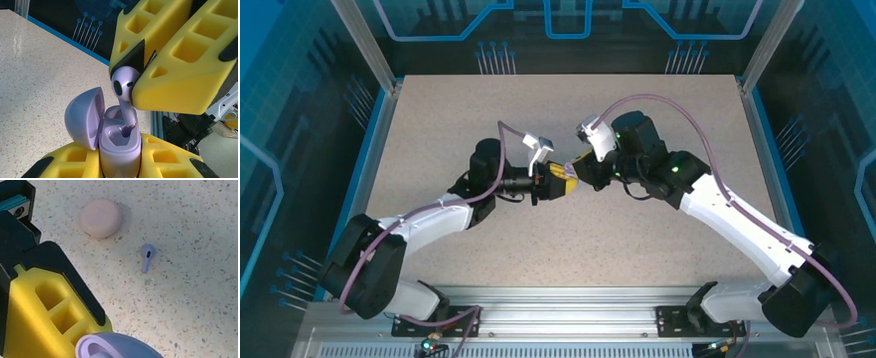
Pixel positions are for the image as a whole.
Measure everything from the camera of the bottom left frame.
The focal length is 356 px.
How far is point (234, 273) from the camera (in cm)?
36.5
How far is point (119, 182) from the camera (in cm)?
44.8
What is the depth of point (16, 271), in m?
0.127
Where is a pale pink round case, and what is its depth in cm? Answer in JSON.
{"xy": [101, 219], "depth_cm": 40.4}
